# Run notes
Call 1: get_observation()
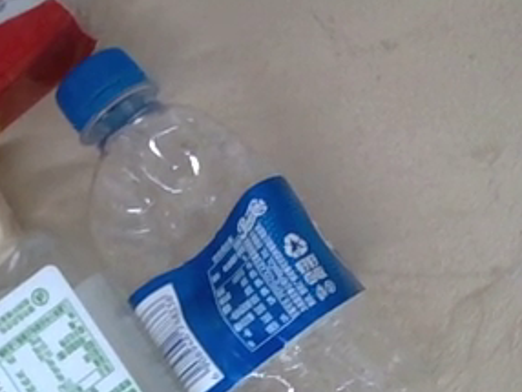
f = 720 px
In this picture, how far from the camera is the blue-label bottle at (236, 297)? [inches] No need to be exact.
8 inches
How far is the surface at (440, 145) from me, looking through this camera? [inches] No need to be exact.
10 inches
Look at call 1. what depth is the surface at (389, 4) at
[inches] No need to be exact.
10 inches
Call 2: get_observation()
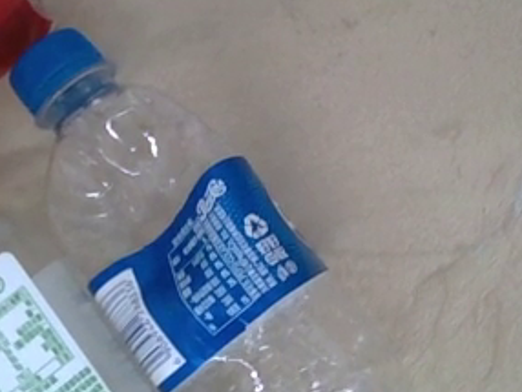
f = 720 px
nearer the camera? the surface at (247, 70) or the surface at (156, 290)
the surface at (156, 290)
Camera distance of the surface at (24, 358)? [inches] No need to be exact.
8 inches
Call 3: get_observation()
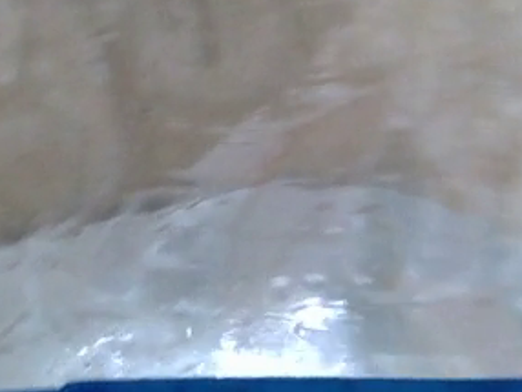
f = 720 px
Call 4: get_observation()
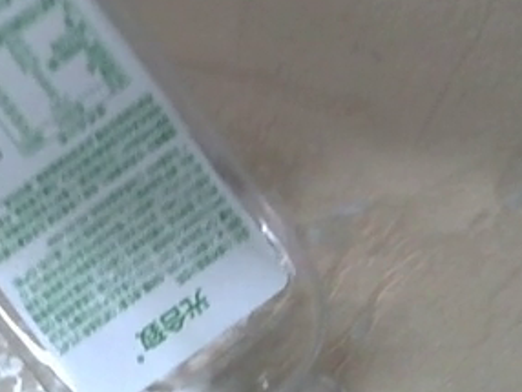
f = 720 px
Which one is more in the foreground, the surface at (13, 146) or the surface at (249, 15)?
the surface at (13, 146)
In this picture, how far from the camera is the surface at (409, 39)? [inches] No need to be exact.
8 inches
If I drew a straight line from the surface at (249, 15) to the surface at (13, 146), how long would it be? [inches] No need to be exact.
3 inches
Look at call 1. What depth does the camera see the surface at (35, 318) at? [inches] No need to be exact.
8 inches
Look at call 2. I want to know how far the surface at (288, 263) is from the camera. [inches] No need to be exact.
8 inches
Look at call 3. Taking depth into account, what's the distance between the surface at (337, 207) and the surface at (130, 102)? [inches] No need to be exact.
1 inch
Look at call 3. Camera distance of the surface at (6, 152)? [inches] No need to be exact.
3 inches
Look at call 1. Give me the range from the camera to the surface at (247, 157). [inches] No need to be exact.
9 inches
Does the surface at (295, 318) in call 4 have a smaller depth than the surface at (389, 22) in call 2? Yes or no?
yes
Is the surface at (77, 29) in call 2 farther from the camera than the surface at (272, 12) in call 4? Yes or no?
yes
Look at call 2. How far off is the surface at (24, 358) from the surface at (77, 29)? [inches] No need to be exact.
4 inches
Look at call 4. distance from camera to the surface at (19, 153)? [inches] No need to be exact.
6 inches
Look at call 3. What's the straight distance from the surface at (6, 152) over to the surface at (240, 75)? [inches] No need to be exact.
1 inch
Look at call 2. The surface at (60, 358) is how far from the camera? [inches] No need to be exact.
8 inches
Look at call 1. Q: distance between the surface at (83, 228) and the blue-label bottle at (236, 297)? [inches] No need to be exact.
3 inches
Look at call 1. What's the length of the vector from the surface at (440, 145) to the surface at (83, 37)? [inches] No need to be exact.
5 inches
